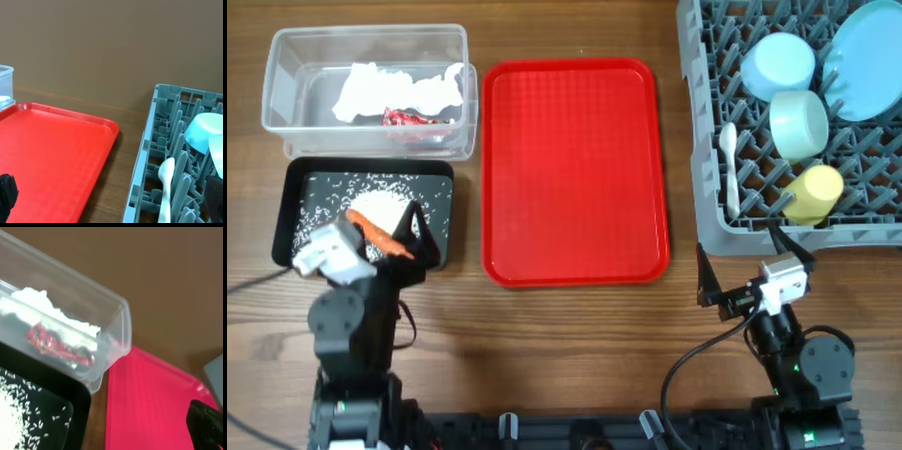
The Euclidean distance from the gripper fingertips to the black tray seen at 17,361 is 226 mm.
